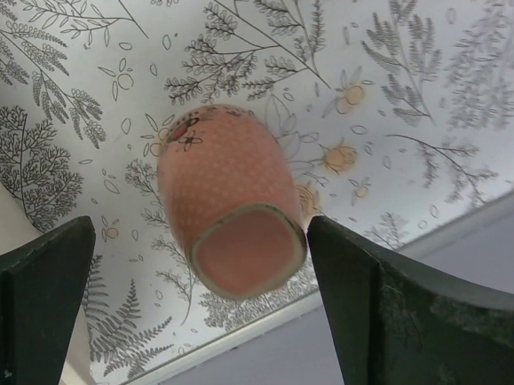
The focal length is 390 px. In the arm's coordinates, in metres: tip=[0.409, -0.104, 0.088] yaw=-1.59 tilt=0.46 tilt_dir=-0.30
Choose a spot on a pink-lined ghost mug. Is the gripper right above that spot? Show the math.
Pink-lined ghost mug: at (228, 193)
Where the gripper would land: (200, 223)
Error right in the image ≈ 0.010 m
Error up in the image ≈ 0.013 m
Image right, in the arm's axes = (cos(yaw), sin(yaw)) = (cos(-1.59), sin(-1.59)) = (-0.019, -1.000)
Image up, in the arm's axes = (-sin(yaw), cos(yaw)) = (1.000, -0.019)
Move = error right · image right + error up · image up = 0.010 · (-0.019, -1.000) + 0.013 · (1.000, -0.019) = (0.013, -0.010) m
New position = tip + move = (0.409, -0.104) + (0.013, -0.010) = (0.422, -0.114) m
Length of the move = √(0.013² + (-0.010)²) = 0.016 m
Lined up (within 0.02 m)? 0.016 < 0.02, so yes
